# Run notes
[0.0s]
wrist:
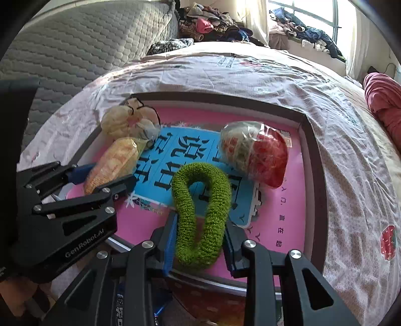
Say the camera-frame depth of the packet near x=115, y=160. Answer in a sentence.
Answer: The z-distance from the camera to the packet near x=115, y=160 is 14 centimetres.
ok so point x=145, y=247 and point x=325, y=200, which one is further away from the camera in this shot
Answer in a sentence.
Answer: In terms of distance to the camera, between point x=145, y=247 and point x=325, y=200 the larger belongs to point x=325, y=200.
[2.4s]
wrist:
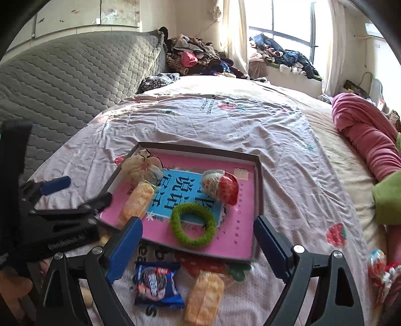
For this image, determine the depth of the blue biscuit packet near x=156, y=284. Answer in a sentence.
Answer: The blue biscuit packet near x=156, y=284 appears at a camera distance of 16 centimetres.
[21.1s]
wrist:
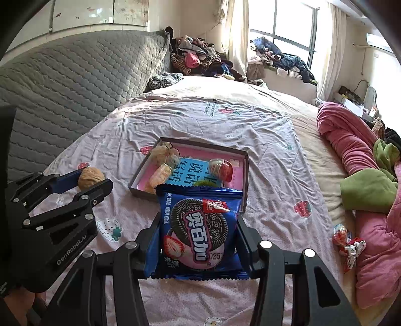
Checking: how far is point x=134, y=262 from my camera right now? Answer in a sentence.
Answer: The picture puts point x=134, y=262 at a depth of 6 centimetres.
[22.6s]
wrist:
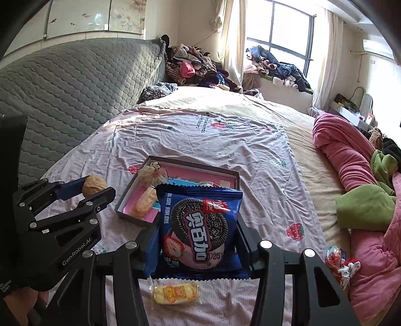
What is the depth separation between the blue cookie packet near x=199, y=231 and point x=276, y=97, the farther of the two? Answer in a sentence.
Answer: The depth of point x=276, y=97 exceeds that of the blue cookie packet near x=199, y=231 by 205 centimetres.
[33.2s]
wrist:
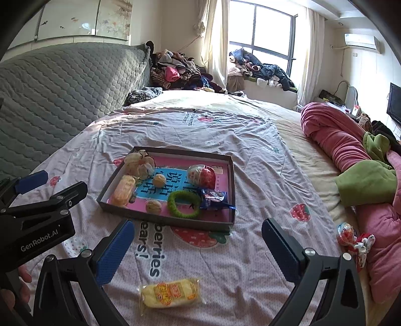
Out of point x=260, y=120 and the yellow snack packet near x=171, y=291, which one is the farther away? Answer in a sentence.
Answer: Seen from the camera, of point x=260, y=120 and the yellow snack packet near x=171, y=291 the further one is point x=260, y=120.
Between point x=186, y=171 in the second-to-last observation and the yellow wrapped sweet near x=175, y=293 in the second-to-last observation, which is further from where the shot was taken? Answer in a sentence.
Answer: Measured from the camera, the farther of the yellow wrapped sweet near x=175, y=293 in the second-to-last observation and point x=186, y=171 in the second-to-last observation is point x=186, y=171 in the second-to-last observation.
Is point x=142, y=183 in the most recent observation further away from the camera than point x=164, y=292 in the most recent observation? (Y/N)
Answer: Y
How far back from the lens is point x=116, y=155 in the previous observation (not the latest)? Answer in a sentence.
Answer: The camera is separated from point x=116, y=155 in the previous observation (not the latest) by 53 centimetres.
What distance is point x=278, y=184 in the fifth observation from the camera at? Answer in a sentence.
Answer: Looking through the camera, point x=278, y=184 in the fifth observation is about 39 centimetres away.
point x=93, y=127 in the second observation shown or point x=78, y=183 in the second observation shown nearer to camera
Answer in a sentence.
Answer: Between point x=93, y=127 in the second observation shown and point x=78, y=183 in the second observation shown, the lens is nearest to point x=78, y=183 in the second observation shown.
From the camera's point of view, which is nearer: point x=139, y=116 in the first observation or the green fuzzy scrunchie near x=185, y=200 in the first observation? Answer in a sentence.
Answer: For point x=139, y=116 in the first observation versus the green fuzzy scrunchie near x=185, y=200 in the first observation, closer to the camera is the green fuzzy scrunchie near x=185, y=200 in the first observation.
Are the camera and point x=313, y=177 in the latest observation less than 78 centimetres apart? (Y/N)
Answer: Y
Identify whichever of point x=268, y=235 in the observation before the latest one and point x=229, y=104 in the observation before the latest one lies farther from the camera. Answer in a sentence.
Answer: Seen from the camera, of point x=268, y=235 in the observation before the latest one and point x=229, y=104 in the observation before the latest one the further one is point x=229, y=104 in the observation before the latest one.
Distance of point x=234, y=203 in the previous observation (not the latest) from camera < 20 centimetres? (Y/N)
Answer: Y
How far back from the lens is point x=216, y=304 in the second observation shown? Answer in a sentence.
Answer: From where the picture was taken, point x=216, y=304 in the second observation shown is about 13 centimetres away.
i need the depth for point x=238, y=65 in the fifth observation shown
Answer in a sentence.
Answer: Point x=238, y=65 in the fifth observation shown sits 204 centimetres from the camera.
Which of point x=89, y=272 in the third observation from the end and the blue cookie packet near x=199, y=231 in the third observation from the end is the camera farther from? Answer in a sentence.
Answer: Out of point x=89, y=272 in the third observation from the end and the blue cookie packet near x=199, y=231 in the third observation from the end, the one further from the camera is the blue cookie packet near x=199, y=231 in the third observation from the end.
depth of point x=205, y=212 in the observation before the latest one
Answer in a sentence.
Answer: Point x=205, y=212 in the observation before the latest one appears at a camera distance of 10 centimetres.
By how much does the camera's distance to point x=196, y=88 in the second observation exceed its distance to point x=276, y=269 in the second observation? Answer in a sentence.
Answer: Point x=196, y=88 in the second observation is farther from the camera than point x=276, y=269 in the second observation by 75 centimetres.
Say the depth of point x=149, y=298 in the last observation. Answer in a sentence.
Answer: The picture puts point x=149, y=298 in the last observation at a depth of 15 centimetres.
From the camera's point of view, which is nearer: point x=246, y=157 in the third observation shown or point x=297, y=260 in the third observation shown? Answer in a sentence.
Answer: Comparing point x=246, y=157 in the third observation shown and point x=297, y=260 in the third observation shown, the smaller distance from the camera belongs to point x=297, y=260 in the third observation shown.
